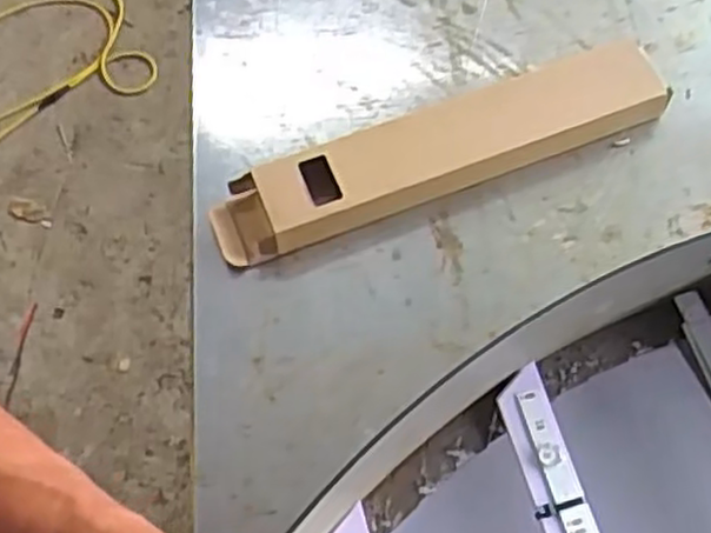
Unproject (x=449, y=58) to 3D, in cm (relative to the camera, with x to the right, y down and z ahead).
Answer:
(7.7, -17.2, 70.7)

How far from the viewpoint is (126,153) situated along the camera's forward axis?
158.3 cm

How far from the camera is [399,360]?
0.584m

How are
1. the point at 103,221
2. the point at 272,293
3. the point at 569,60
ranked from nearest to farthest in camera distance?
the point at 272,293, the point at 569,60, the point at 103,221

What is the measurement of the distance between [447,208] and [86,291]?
996 mm

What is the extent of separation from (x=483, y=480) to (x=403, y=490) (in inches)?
1.71

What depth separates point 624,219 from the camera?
61.9 cm

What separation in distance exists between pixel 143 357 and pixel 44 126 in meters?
0.505

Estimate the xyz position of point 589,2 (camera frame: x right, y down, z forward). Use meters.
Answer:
(0.199, -0.224, 0.727)

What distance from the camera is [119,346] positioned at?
4.729 ft

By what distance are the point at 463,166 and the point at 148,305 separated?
0.950 metres

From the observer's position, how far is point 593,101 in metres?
0.644

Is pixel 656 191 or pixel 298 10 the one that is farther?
pixel 298 10

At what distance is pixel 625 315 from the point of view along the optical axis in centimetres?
49.4

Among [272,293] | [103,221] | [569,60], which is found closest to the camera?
[272,293]

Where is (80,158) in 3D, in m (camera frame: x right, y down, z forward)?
(-0.497, -0.196, 1.575)

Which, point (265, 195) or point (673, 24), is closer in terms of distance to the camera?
point (265, 195)

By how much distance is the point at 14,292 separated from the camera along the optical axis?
148.9 centimetres

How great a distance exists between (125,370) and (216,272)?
0.866 metres

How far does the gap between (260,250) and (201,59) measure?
218mm

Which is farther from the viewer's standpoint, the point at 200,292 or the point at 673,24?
the point at 673,24

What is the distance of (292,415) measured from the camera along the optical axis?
0.577m

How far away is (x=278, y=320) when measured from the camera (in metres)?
0.604
